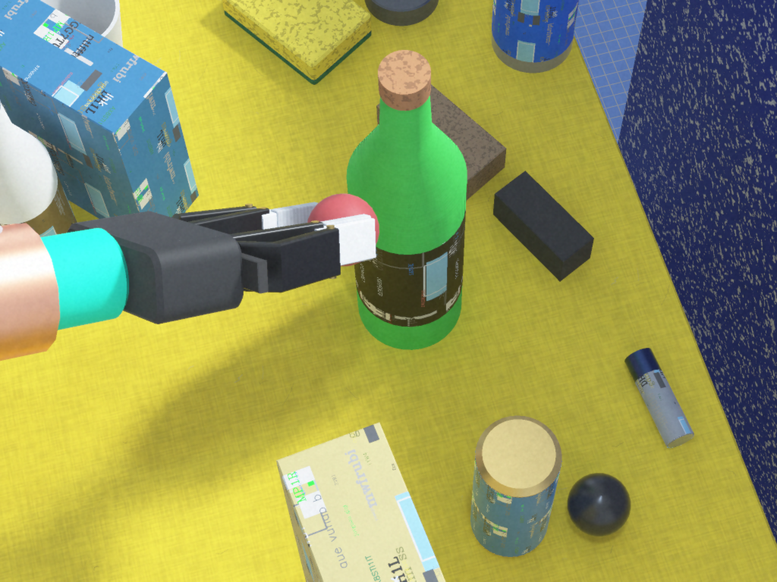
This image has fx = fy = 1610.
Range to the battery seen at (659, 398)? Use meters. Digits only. 1.117
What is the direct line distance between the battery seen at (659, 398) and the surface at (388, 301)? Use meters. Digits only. 0.201
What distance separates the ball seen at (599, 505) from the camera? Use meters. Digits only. 1.062
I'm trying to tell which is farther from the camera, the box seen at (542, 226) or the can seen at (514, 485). box
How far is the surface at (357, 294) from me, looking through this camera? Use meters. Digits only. 1.160
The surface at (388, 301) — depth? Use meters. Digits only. 1.093
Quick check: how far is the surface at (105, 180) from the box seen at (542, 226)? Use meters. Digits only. 0.315
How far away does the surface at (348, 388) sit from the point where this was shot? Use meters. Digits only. 1.147
